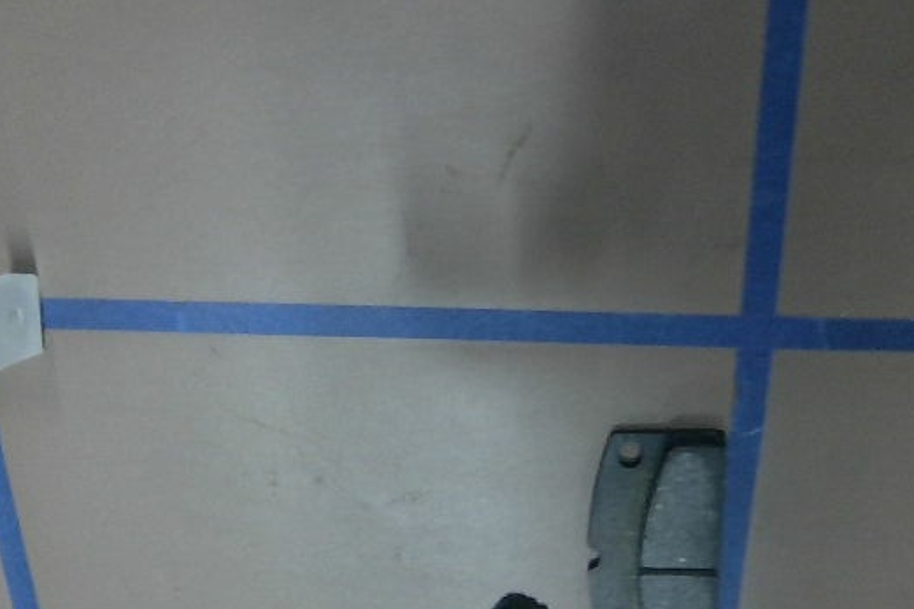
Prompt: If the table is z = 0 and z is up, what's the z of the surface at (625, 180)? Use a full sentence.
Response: Measured up from the table, the surface at (625, 180) is at 0.0 cm.

